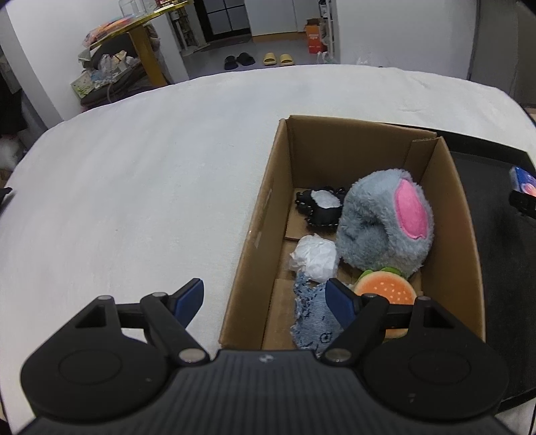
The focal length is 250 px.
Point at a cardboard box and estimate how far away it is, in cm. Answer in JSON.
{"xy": [313, 151], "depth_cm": 21.6}
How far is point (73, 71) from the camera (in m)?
0.913
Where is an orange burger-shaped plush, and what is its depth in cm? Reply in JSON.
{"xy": [386, 283], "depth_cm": 14.9}
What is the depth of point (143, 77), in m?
1.043
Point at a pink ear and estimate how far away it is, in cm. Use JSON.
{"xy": [412, 219], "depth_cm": 14.5}
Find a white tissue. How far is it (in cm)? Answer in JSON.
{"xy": [315, 257], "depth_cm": 18.4}
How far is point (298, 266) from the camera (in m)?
0.187
